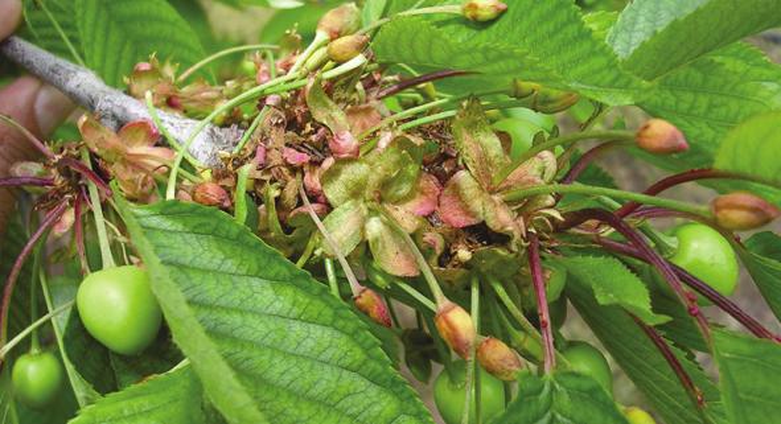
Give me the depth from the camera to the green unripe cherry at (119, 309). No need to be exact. 199 millimeters
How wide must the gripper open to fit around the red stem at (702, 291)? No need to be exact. 2 millimeters
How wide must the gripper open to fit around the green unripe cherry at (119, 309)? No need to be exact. 12 millimeters
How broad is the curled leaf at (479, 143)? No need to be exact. 6 millimeters
